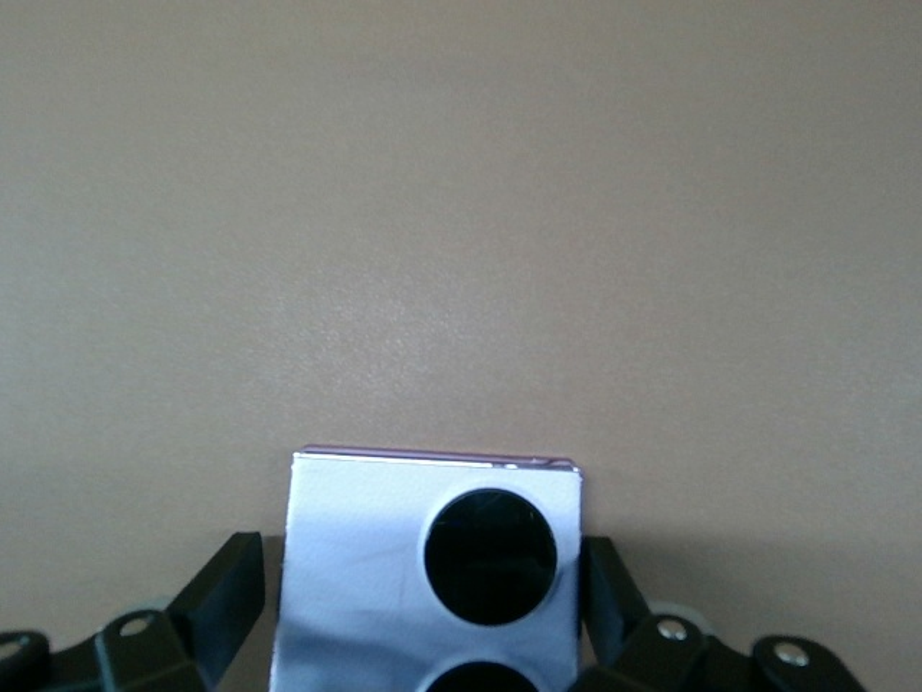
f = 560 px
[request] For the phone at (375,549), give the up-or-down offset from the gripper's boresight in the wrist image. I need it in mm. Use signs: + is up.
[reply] 10
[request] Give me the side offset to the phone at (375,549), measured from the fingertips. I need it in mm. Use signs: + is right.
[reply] -12
